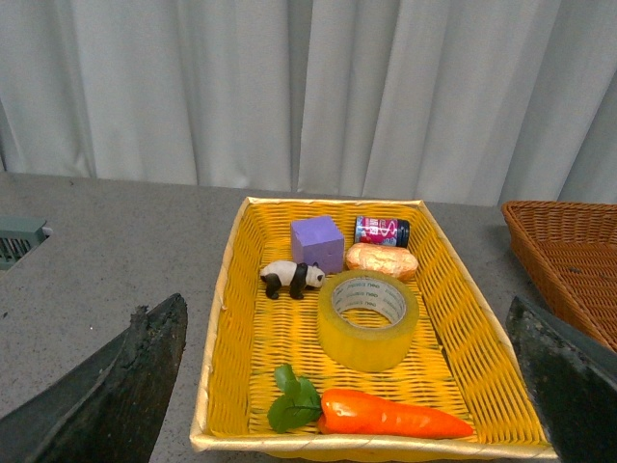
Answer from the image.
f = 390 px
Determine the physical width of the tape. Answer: 4.0 inches
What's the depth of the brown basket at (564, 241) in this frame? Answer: 24.8 inches
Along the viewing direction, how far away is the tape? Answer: 15.0 inches
